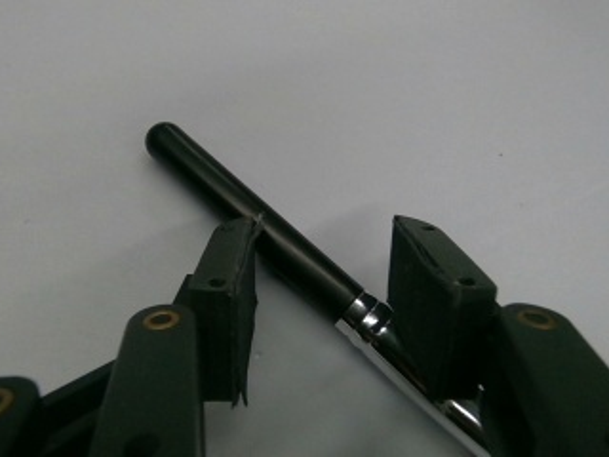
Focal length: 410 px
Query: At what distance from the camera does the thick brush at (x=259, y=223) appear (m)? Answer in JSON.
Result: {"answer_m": 0.095}
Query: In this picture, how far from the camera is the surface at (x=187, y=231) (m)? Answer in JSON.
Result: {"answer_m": 0.114}
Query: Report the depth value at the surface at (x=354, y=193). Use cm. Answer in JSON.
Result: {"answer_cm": 12.8}
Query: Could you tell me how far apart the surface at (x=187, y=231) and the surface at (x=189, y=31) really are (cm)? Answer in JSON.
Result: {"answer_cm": 7.9}
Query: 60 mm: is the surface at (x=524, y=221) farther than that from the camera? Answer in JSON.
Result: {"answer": true}
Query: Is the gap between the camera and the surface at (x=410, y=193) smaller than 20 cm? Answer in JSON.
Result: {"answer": true}
